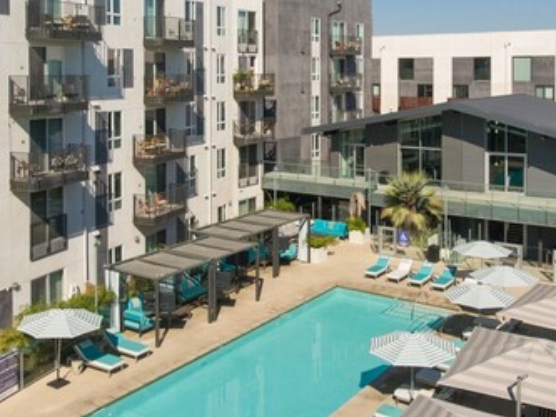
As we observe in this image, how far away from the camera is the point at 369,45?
159 feet

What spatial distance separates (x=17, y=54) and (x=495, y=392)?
703 inches

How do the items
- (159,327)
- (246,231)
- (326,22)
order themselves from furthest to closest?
(326,22), (246,231), (159,327)

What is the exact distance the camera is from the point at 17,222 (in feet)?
79.6

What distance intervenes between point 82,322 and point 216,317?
581 centimetres

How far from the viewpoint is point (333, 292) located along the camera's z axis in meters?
29.7

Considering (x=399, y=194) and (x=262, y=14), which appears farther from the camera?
(x=262, y=14)

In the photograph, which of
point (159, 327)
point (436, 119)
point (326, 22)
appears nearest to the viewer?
point (159, 327)

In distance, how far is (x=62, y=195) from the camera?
26.2 m

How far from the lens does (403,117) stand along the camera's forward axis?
34.6m

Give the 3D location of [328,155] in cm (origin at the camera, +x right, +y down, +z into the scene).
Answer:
(309, -325, 4400)

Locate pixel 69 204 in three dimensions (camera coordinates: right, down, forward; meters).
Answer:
(-7.51, -0.18, 26.51)

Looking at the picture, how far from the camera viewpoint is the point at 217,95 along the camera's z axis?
34873 mm

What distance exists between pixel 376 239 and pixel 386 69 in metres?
21.3

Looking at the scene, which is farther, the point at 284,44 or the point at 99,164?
the point at 284,44

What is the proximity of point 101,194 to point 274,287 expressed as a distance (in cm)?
791

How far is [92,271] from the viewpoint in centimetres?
2760

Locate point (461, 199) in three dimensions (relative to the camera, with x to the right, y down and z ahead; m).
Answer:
(8.35, -0.43, 32.42)

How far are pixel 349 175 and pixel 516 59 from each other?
1769 cm

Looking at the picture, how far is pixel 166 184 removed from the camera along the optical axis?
31.6m

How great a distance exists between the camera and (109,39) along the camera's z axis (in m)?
27.8

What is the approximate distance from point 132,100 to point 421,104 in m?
27.4

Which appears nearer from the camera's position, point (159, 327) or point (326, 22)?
point (159, 327)
